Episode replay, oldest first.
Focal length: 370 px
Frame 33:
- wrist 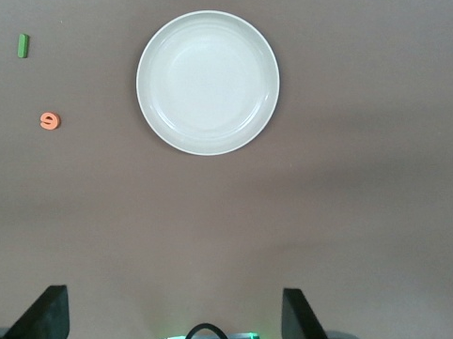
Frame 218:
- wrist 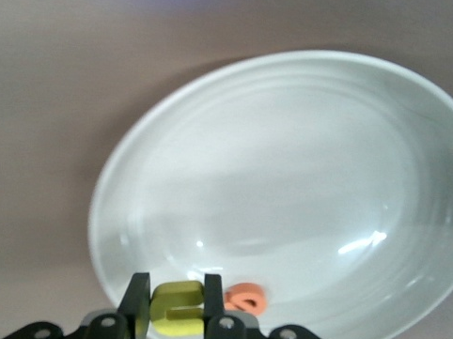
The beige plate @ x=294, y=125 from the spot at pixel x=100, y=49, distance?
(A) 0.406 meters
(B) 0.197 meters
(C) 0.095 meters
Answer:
C
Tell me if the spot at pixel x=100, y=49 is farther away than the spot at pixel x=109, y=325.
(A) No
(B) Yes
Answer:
B
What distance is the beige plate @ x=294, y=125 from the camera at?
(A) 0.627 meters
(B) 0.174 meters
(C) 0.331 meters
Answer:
B
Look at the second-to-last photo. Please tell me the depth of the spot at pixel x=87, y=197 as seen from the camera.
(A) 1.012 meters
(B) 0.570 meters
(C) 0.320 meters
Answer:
B
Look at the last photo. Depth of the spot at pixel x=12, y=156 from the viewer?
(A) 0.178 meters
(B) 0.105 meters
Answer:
A
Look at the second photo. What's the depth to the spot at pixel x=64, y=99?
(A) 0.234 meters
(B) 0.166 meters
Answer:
B
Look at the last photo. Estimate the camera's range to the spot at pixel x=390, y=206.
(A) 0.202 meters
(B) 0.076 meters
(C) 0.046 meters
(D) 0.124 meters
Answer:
A
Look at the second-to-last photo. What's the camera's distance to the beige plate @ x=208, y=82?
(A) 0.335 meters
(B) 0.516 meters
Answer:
B
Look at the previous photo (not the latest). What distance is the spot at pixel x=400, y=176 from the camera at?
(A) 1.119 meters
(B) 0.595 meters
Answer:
B
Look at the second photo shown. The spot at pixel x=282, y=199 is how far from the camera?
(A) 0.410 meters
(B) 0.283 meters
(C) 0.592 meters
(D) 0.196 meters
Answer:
D
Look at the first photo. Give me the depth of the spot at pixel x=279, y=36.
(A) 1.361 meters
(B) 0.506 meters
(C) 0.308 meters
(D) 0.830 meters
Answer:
B
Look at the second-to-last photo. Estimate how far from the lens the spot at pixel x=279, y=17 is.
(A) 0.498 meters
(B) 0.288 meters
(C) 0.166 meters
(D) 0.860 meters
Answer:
A
